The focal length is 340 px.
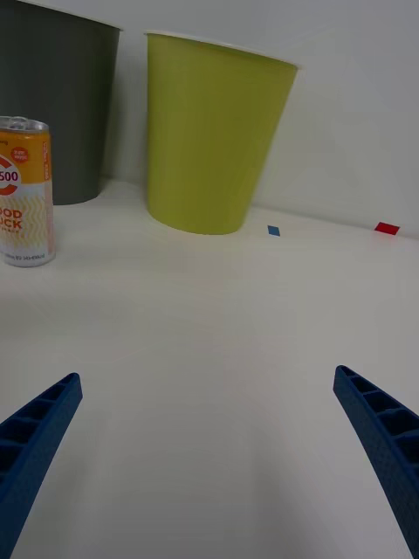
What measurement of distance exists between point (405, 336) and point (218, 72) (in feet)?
1.171

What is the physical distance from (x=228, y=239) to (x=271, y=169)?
203mm

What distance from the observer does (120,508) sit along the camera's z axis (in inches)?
7.10

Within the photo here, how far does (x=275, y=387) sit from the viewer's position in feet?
0.900

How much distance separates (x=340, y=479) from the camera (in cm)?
21.8

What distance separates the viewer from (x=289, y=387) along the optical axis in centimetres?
27.7

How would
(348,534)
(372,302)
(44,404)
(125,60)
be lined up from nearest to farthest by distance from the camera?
(44,404)
(348,534)
(372,302)
(125,60)

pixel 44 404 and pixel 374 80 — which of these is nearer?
pixel 44 404

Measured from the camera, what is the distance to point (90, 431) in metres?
0.214

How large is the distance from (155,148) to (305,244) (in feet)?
0.876

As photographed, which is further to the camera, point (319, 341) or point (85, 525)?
point (319, 341)

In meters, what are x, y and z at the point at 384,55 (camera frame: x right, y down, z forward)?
(0.264, -0.337, 0.508)

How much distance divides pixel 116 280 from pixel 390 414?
29.5 centimetres

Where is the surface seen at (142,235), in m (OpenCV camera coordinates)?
(-0.088, -0.060, 0.460)

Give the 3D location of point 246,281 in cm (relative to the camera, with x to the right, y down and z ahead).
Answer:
(4.5, 0.2, 40.8)

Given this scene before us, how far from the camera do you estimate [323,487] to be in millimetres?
211

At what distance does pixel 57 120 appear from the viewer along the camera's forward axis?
1.394 feet

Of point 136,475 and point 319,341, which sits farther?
point 319,341

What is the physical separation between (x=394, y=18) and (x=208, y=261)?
44.0cm

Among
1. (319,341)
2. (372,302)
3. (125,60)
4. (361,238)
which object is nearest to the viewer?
(319,341)

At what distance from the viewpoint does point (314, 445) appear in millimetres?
236

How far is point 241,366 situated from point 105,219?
303mm

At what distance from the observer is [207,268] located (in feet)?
1.368
